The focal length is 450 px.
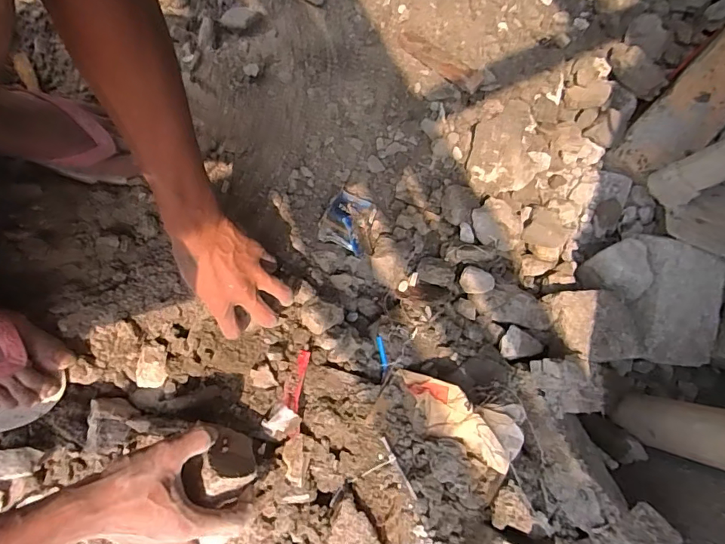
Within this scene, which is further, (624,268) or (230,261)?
(624,268)

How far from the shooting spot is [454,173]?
69.9 cm

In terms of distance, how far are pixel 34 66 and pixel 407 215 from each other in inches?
21.18

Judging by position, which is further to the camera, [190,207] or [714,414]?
[714,414]

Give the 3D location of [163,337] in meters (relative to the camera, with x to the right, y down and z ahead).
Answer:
(-0.234, 0.076, 0.519)

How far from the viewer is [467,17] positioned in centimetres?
81.6

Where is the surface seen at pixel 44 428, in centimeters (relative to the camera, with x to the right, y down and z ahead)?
(-34.6, 17.0, 48.2)

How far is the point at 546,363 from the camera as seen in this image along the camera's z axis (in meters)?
0.559

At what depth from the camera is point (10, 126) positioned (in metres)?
0.414

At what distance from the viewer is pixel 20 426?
1.492 ft

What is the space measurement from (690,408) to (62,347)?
0.763m

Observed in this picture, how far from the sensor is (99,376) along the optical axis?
0.494 meters

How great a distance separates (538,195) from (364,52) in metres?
0.379

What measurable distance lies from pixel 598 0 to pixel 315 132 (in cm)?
62.6

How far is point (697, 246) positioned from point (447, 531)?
1.842ft

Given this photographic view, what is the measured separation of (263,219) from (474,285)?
0.298 metres

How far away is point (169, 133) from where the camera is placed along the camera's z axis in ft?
1.098

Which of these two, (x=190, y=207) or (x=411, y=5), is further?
(x=411, y=5)

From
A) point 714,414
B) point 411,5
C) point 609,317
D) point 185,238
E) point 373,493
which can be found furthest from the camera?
point 411,5

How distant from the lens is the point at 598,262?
73.7 cm

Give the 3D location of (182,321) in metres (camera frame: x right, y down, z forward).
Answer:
(-0.217, 0.058, 0.534)

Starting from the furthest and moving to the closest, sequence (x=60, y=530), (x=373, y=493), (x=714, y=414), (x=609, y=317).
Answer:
(x=609, y=317) → (x=714, y=414) → (x=373, y=493) → (x=60, y=530)

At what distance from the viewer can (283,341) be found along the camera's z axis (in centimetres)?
55.0
